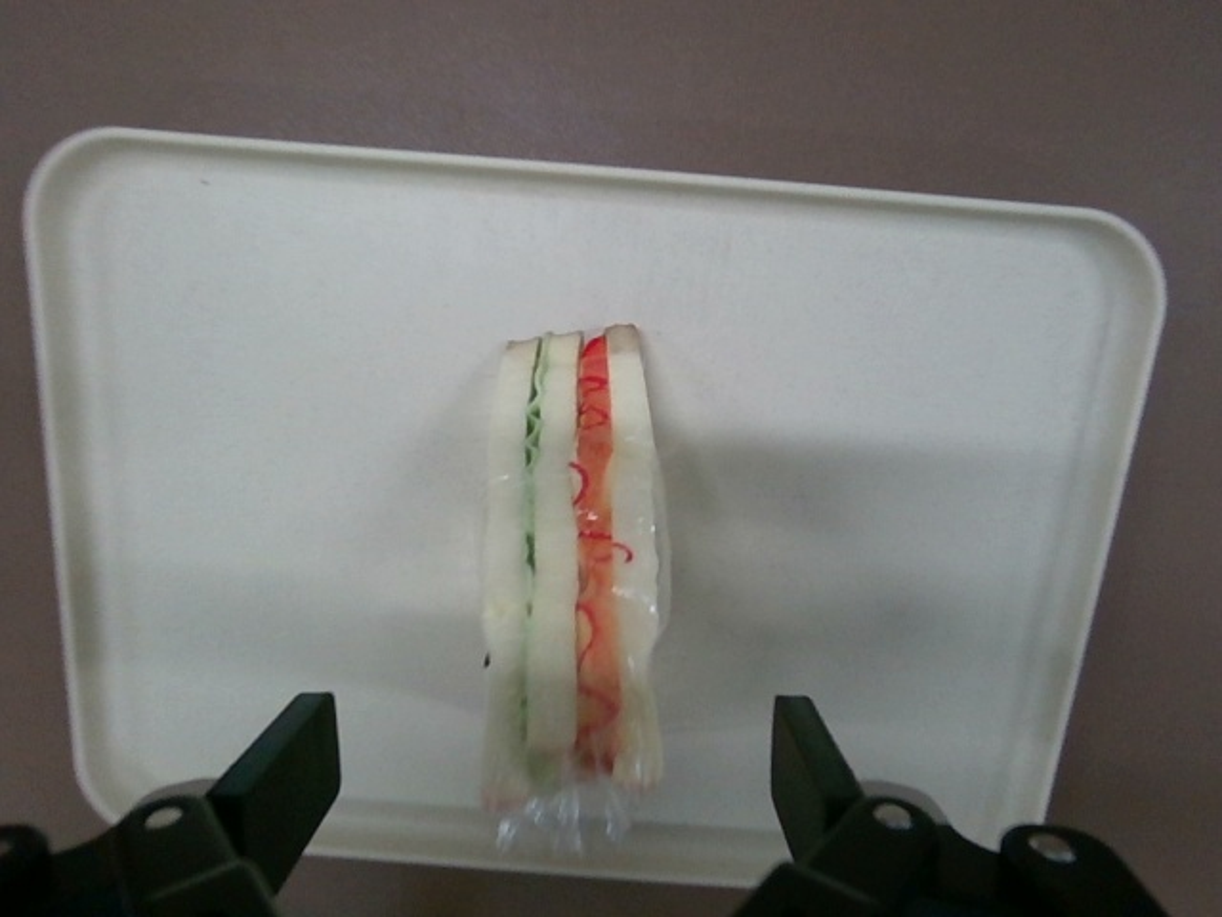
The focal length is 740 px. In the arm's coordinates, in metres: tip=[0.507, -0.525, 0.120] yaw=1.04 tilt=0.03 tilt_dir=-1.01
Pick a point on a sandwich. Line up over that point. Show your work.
Sandwich: at (571, 574)
Where the gripper would land: (569, 652)
Gap right in the image: about 0.000 m
Gap up in the image: about 0.016 m
Image right, in the arm's axes = (cos(yaw), sin(yaw)) = (cos(1.04), sin(1.04)) = (0.506, 0.862)
Image up, in the arm's axes = (-sin(yaw), cos(yaw)) = (-0.862, 0.506)
Move = gap right * image right + gap up * image up = 0.000 * (0.506, 0.862) + 0.016 * (-0.862, 0.506) = (-0.014, 0.008) m
Target = tip + move = (0.507, -0.525) + (-0.014, 0.008) = (0.493, -0.517) m
Distance to move = sqrt((-0.014)^2 + 0.008^2) = 0.016 m
Lined up already (within 0.02 m)? 0.016 < 0.02, so yes
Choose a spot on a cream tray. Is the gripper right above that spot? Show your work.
Cream tray: at (917, 478)
Where the gripper would land: (569, 652)
Gap right in the image: about 0.121 m
Gap up in the image: about 0.027 m
Image right, in the arm's axes = (cos(yaw), sin(yaw)) = (cos(1.04), sin(1.04)) = (0.506, 0.862)
Image up, in the arm's axes = (-sin(yaw), cos(yaw)) = (-0.862, 0.506)
Move = gap right * image right + gap up * image up = 0.121 * (0.506, 0.862) + 0.027 * (-0.862, 0.506) = (0.038, 0.118) m
Target = tip + move = (0.507, -0.525) + (0.038, 0.118) = (0.545, -0.407) m
Distance to move = sqrt(0.038^2 + 0.118^2) = 0.124 m
Lined up (within 0.02 m)? 0.124 >= 0.02, so no
